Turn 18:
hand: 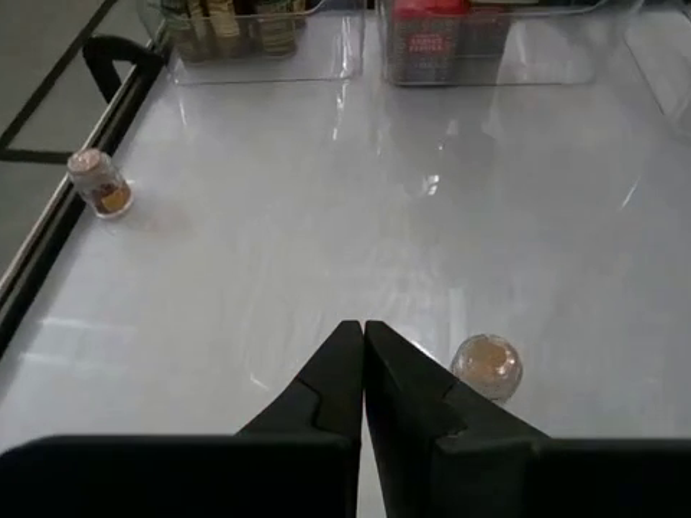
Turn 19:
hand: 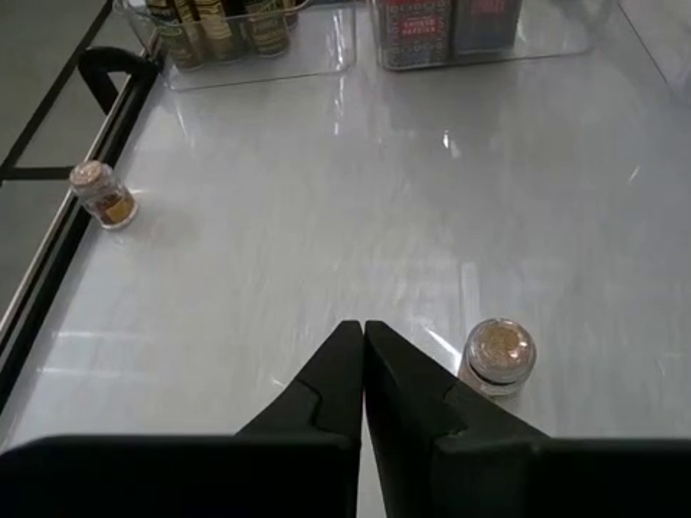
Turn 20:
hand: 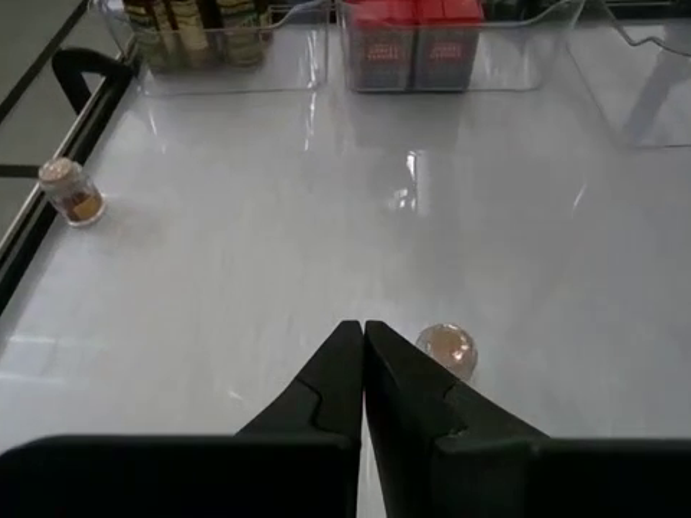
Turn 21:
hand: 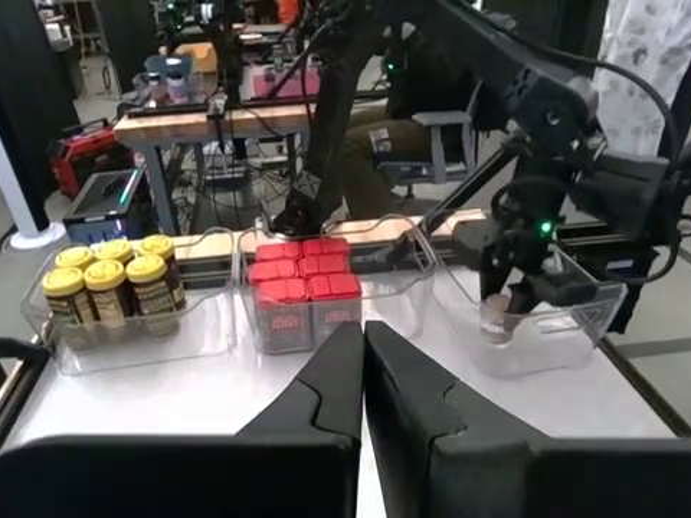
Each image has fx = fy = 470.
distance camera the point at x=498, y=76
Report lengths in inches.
roughly 18.1 inches

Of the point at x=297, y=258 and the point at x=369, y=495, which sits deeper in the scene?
the point at x=297, y=258

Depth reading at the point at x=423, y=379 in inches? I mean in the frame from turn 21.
roughly 2.9 inches

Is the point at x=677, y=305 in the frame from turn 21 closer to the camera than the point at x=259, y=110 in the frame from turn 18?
no

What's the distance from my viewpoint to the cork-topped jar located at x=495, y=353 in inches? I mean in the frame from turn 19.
roughly 10.6 inches

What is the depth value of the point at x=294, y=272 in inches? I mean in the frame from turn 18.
roughly 15.2 inches

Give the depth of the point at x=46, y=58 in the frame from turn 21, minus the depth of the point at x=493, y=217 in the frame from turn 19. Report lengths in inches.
96.8 inches

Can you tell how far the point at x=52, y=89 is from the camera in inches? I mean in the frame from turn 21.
roughly 114.7 inches

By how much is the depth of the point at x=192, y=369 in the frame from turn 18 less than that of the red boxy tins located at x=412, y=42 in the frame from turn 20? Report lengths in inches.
5.5 inches

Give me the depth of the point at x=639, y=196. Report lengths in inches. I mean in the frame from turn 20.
roughly 17.2 inches

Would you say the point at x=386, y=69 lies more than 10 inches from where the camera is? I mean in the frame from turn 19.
yes

